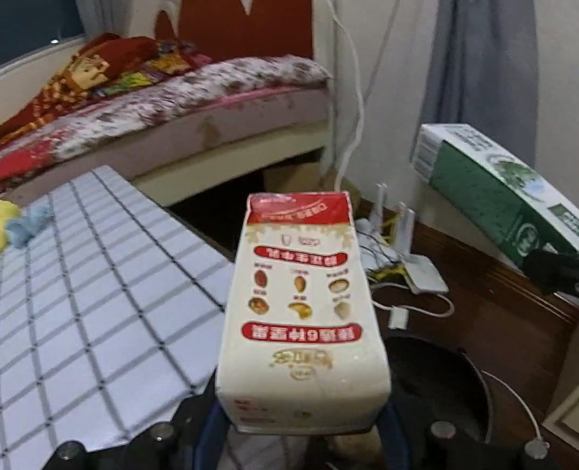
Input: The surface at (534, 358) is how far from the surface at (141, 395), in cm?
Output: Roughly 83.3 cm.
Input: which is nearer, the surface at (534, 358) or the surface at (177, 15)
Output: The surface at (534, 358) is nearer.
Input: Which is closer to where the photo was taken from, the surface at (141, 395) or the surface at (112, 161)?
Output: The surface at (141, 395), it seems.
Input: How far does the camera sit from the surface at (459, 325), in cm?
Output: 71.0 cm, roughly.
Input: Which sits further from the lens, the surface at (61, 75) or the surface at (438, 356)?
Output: Farther: the surface at (61, 75)
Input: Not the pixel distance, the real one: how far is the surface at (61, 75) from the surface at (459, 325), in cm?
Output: Somewhere around 200.5 cm.
